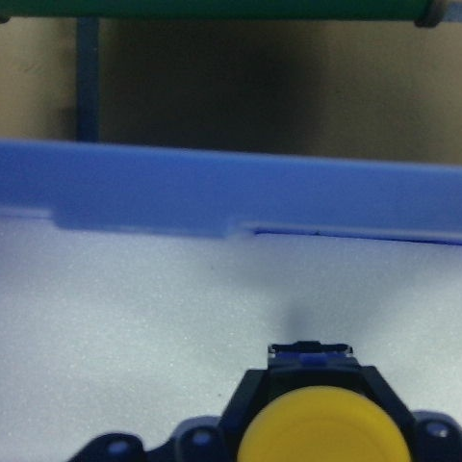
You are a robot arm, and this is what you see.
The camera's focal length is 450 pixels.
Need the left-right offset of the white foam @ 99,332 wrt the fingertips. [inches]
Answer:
left: 3
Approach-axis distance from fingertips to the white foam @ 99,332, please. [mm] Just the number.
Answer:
31
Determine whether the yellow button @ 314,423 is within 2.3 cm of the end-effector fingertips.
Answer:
nope
